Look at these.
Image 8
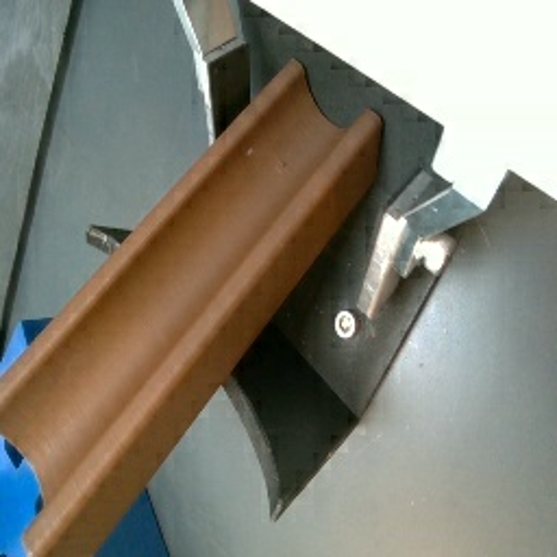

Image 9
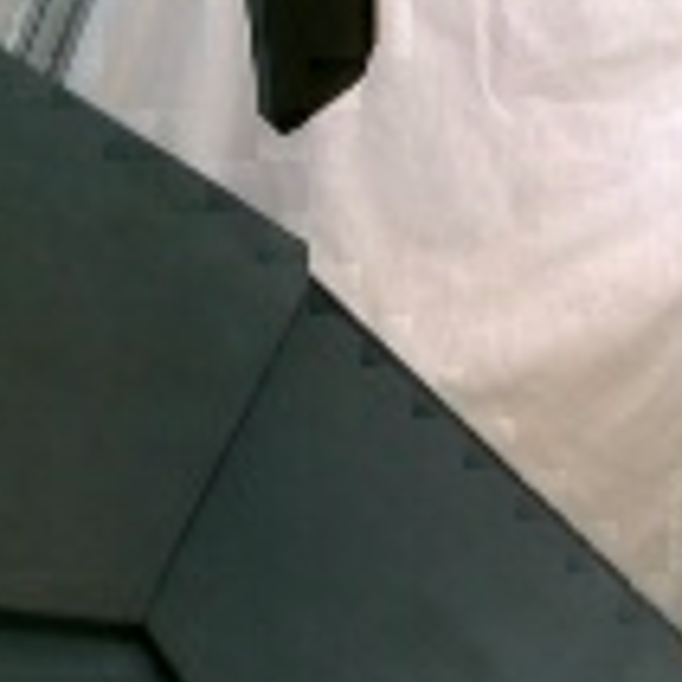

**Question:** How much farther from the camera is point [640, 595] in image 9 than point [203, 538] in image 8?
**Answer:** 289 millimetres

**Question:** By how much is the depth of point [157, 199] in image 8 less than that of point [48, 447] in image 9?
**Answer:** 251 millimetres

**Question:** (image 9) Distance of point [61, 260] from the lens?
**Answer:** approximately 514 millimetres

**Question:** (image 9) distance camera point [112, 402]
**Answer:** approximately 524 millimetres

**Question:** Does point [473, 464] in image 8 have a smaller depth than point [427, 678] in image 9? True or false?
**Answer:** true

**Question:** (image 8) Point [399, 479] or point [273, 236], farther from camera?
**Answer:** point [399, 479]

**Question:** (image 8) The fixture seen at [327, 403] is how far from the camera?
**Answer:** approximately 152 millimetres

